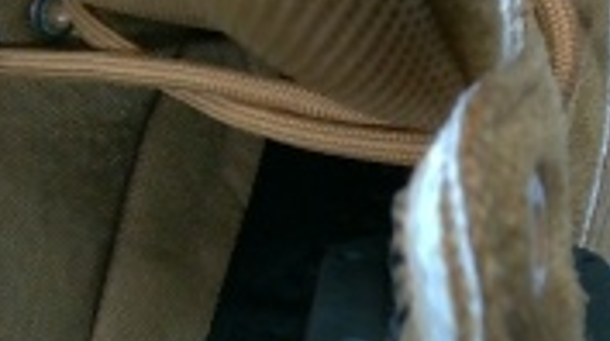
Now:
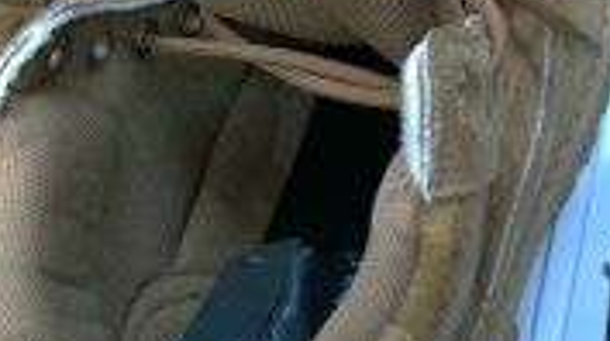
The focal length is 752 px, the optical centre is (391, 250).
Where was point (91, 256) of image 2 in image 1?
out of view
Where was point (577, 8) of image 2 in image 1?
out of view
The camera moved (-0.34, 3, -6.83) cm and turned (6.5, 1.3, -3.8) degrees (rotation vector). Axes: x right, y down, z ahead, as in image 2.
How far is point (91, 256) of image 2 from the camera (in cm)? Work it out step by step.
Same point in image 1: out of view, so can't triangulate
Depth: about 16.2 cm
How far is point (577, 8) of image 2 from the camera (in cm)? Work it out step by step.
Same point in image 1: out of view, so can't triangulate
Depth: about 20.7 cm
